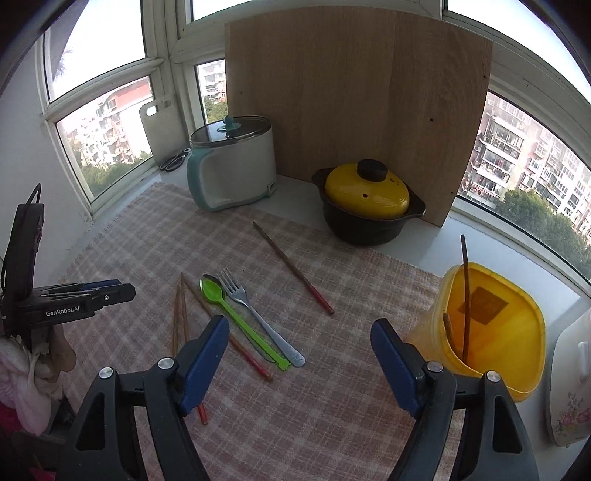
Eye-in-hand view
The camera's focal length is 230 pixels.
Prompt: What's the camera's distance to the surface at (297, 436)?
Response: 20.1 centimeters

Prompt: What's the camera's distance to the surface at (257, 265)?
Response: 35.9 centimeters

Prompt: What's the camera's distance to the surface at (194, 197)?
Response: 38.5 centimeters

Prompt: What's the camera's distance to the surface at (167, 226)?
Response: 42.8 centimeters

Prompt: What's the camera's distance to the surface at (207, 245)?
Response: 38.9 centimeters

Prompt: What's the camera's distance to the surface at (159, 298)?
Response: 32.0 centimeters

